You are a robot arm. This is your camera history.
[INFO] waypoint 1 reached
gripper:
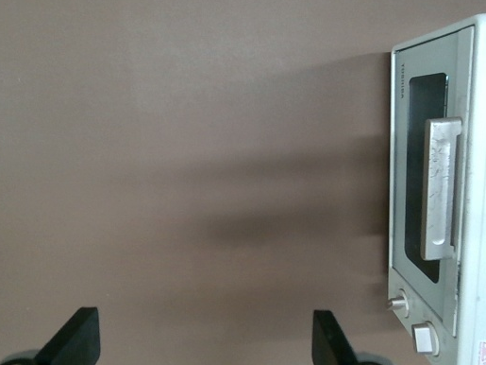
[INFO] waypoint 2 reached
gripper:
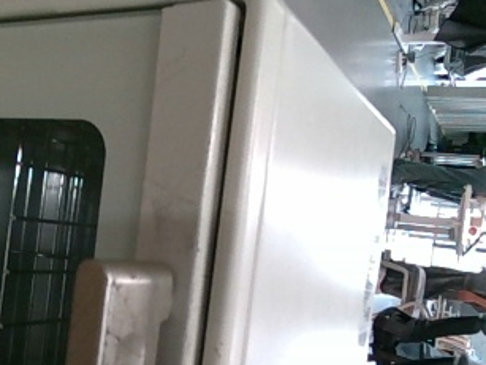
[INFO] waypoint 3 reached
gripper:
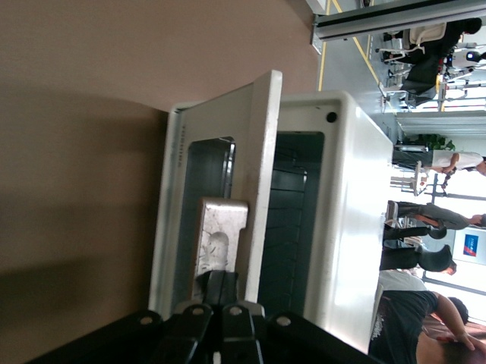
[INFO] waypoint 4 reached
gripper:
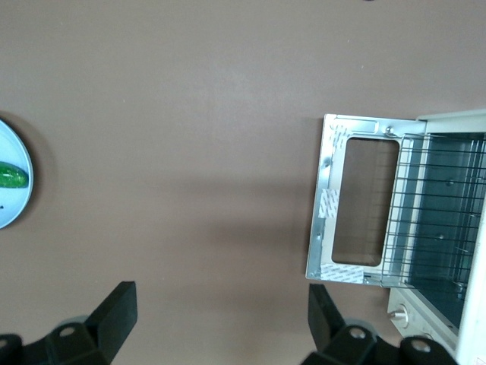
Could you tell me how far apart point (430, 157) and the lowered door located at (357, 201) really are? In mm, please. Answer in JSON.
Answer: {"value_mm": 139}
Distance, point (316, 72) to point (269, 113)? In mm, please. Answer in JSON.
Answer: {"value_mm": 108}
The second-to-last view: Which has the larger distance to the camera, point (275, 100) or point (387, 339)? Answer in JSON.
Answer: {"value": "point (387, 339)"}
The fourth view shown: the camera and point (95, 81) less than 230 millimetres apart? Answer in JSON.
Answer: {"value": false}
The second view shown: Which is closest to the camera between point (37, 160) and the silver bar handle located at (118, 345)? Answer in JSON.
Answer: {"value": "silver bar handle located at (118, 345)"}
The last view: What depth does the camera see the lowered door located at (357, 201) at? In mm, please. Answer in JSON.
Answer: {"value_mm": 538}
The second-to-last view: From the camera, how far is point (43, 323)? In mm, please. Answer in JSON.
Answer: {"value_mm": 242}
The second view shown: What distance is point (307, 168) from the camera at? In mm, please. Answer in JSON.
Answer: {"value_mm": 208}
